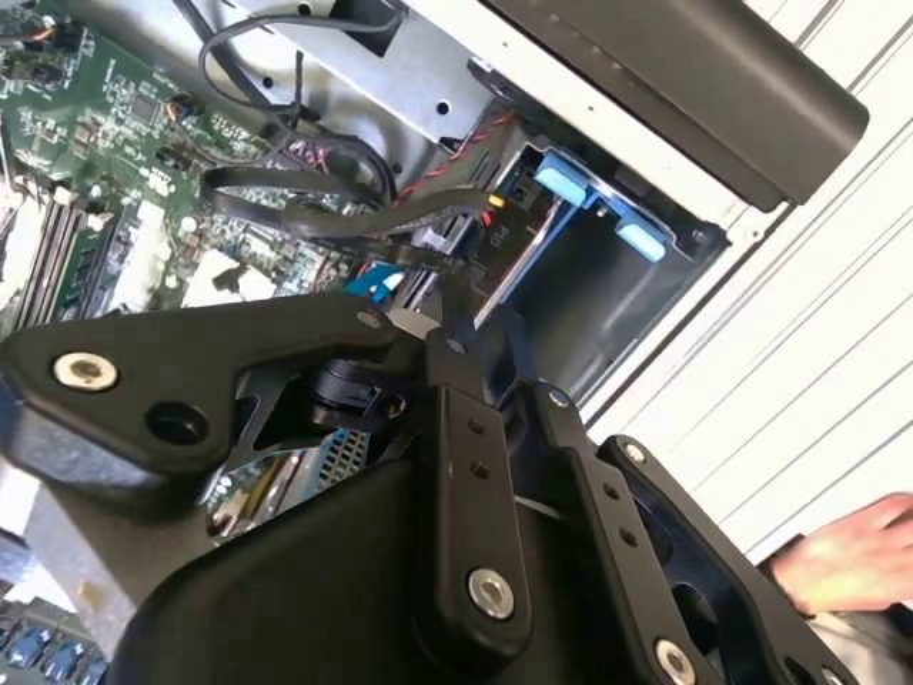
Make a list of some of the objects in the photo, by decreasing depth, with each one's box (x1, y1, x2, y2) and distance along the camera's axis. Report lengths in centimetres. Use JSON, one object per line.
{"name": "green motherboard", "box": [0, 0, 322, 333], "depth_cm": 32.1}
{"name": "blue drive bracket", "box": [535, 151, 668, 263], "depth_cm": 17.0}

